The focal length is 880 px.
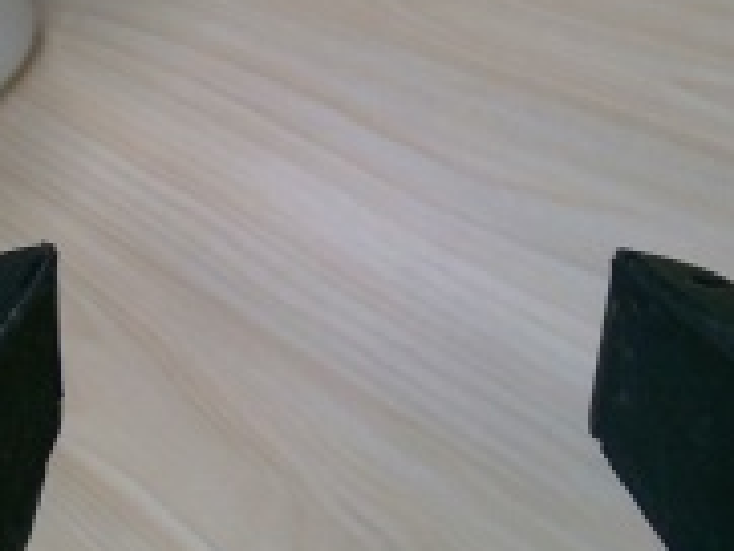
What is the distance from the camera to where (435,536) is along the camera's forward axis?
0.236 m

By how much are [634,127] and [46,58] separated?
0.230 meters

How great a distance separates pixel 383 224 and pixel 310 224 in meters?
0.024

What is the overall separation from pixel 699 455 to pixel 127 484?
206mm

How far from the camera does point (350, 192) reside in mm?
289

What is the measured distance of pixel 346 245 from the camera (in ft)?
0.920

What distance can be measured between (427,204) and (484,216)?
18 mm

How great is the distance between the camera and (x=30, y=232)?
31.0 centimetres

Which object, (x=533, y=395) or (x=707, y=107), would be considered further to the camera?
(x=707, y=107)

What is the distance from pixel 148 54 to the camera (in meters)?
0.338

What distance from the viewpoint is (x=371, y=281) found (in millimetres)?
273

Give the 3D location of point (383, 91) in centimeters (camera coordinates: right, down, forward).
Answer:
(0.5, -6.4, 30.5)

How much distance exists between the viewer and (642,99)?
28.2cm

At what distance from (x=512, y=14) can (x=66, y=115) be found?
171mm

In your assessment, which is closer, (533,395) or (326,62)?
(533,395)

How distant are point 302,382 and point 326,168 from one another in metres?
0.075

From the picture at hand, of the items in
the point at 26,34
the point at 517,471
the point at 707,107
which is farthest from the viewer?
the point at 26,34

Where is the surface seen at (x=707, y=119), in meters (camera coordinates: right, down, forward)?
(0.099, -0.046, 0.274)

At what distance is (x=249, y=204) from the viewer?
0.295 metres

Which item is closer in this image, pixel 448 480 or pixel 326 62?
pixel 448 480

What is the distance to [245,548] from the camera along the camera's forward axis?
0.801 feet

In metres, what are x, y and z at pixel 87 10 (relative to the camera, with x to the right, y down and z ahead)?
(-0.119, -0.113, 0.359)

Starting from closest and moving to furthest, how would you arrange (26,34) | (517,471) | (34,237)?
(517,471) → (34,237) → (26,34)
